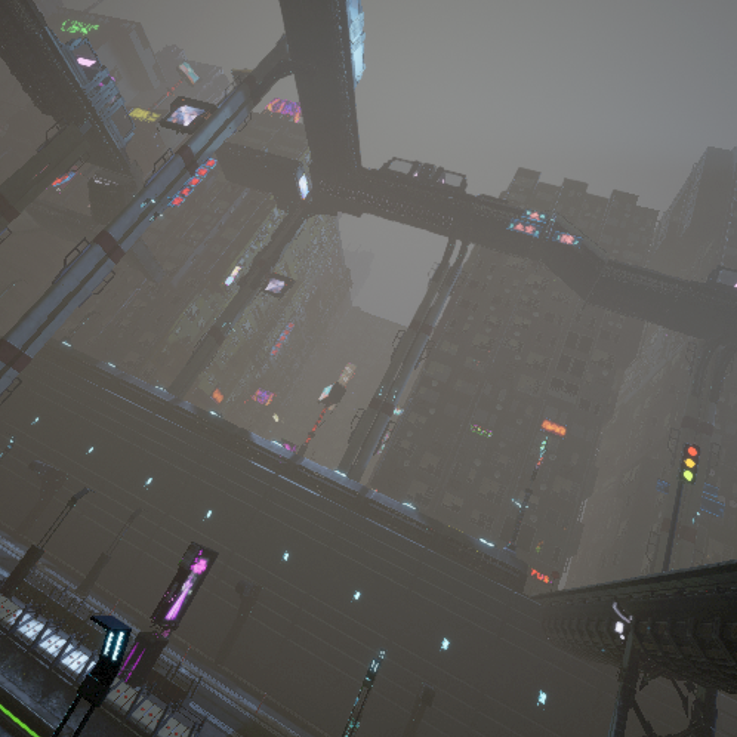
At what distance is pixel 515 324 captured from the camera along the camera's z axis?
51.8m

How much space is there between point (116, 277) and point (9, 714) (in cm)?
5251

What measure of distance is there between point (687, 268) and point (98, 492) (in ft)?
237

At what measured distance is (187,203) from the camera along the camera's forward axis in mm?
63586

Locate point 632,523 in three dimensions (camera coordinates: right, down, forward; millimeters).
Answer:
(24908, 14514, 45910)

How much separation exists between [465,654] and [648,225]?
176 ft

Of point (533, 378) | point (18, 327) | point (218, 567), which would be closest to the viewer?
point (18, 327)

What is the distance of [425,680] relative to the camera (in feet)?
96.3

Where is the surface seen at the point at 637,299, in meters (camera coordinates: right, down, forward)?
(23.02, -6.00, 41.14)

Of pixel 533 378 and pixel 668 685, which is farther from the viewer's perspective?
pixel 533 378

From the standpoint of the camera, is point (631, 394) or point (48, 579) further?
point (631, 394)

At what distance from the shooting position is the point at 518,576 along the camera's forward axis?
3193cm

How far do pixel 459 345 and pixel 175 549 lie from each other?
32.9m

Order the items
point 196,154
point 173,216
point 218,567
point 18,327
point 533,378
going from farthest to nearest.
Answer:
point 173,216
point 533,378
point 196,154
point 218,567
point 18,327

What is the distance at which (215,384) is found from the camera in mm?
72876

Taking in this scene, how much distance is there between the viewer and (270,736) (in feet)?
76.5

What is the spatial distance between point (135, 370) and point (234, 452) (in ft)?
79.6

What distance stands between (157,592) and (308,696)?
12.2 metres

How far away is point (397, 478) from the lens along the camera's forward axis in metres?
44.8

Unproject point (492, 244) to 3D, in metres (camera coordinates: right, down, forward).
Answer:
(12.28, -12.44, 47.27)

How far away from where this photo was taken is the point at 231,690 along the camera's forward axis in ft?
87.4

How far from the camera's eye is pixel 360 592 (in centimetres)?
3174

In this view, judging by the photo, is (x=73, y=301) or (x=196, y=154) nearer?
(x=73, y=301)
